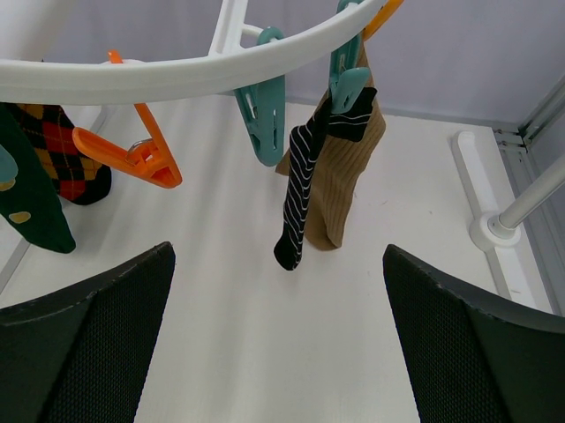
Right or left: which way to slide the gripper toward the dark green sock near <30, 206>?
left
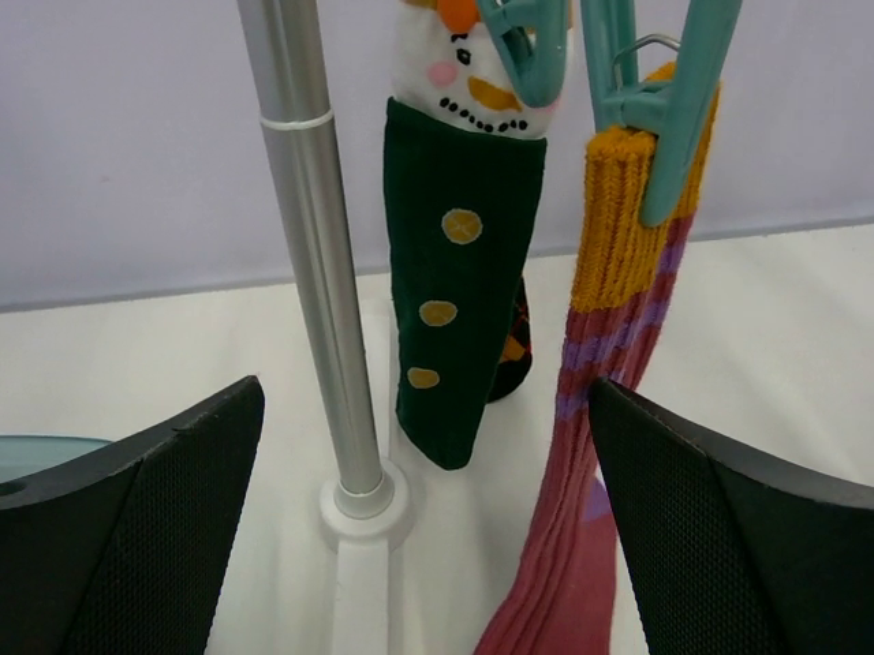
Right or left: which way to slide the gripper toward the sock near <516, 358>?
right
